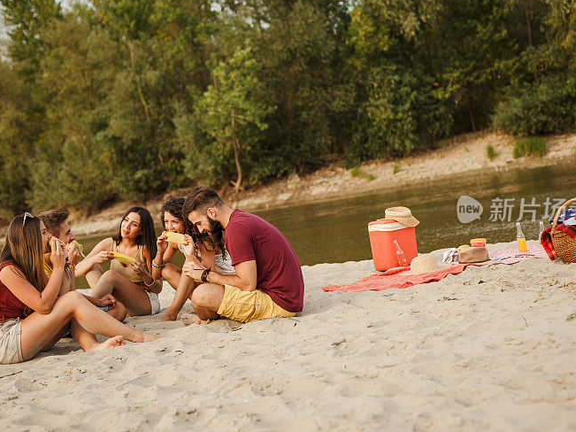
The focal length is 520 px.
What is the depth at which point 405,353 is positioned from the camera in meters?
3.40

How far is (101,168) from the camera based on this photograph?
1009 inches

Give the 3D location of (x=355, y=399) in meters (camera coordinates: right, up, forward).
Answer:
(0.36, -0.99, 2.83)

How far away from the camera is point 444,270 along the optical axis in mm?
5719

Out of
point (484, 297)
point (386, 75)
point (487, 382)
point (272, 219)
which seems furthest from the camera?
point (386, 75)

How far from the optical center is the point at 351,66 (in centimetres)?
2487

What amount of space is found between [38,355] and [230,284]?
178 centimetres

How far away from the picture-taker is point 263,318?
4886mm

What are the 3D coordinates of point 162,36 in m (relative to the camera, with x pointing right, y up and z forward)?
(-6.18, 8.82, 25.73)

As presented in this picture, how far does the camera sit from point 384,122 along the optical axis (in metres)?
23.1

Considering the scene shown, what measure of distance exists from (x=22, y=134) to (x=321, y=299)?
27.9m

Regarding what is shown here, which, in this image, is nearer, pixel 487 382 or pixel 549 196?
pixel 487 382

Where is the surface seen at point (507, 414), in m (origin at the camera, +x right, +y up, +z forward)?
(1.02, -0.92, 2.42)

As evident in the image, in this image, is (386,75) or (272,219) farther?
(386,75)

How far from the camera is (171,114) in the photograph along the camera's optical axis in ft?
82.8

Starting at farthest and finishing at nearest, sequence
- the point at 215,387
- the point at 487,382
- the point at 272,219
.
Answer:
the point at 272,219 → the point at 215,387 → the point at 487,382

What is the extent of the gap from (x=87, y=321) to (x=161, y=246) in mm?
1291

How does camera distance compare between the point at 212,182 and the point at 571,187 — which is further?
the point at 212,182

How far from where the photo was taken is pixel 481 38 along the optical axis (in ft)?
76.5

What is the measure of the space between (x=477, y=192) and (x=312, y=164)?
1208 cm

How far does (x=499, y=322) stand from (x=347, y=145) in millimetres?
21488

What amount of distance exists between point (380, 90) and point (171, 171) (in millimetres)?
10681

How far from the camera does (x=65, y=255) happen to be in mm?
4456
